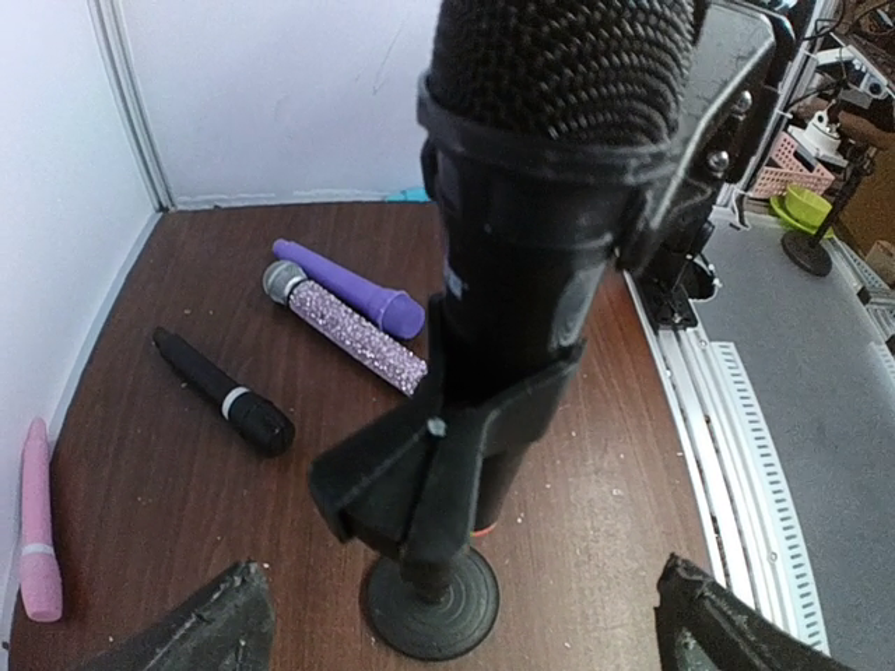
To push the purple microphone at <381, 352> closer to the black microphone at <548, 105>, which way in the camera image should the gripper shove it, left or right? right
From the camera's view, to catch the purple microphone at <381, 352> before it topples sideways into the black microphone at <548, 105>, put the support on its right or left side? right
